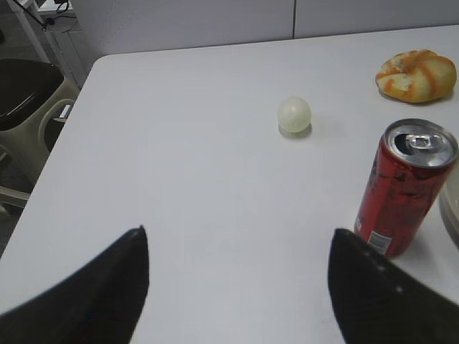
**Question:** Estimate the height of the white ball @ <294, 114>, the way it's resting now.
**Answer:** About 2.0in

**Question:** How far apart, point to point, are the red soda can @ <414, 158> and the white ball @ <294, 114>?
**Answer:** About 8.4in

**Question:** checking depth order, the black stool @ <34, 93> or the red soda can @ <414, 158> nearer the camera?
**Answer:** The red soda can

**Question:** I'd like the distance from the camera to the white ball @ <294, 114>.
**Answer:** About 18.5in

